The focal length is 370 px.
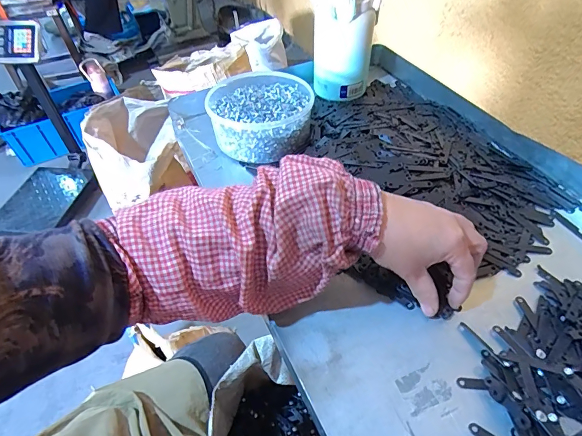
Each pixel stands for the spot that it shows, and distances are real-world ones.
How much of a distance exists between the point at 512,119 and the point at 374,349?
4.276 ft

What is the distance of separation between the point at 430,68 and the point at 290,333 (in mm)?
1490

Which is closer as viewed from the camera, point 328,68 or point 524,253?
point 524,253

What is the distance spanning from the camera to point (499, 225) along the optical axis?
42.1cm

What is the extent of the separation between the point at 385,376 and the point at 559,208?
305mm

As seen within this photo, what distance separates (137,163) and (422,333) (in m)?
0.88

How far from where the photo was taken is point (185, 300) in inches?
12.11

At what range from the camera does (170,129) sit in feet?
3.89

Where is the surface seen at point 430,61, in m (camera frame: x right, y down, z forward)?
(0.570, -0.642, 1.531)

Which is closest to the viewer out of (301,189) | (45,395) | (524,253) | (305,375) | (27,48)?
(301,189)

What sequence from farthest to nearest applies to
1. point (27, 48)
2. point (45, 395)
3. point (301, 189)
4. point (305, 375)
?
point (27, 48) > point (45, 395) > point (305, 375) > point (301, 189)

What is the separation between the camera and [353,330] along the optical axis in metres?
0.35

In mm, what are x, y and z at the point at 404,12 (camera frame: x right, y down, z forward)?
(478, -865, 1574)

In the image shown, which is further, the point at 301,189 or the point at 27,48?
the point at 27,48

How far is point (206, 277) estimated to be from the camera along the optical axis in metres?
0.31

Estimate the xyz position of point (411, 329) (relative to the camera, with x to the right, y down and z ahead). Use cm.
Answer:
(11.3, 10.5, 35.2)

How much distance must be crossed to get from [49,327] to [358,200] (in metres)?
0.23

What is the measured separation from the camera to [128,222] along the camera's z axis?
30.7 centimetres

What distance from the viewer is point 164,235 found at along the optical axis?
299 millimetres

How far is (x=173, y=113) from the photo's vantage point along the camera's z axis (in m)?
0.61

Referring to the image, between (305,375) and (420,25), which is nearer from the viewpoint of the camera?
(305,375)

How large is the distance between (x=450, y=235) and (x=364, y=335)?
0.400 feet

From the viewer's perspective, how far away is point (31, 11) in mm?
2001
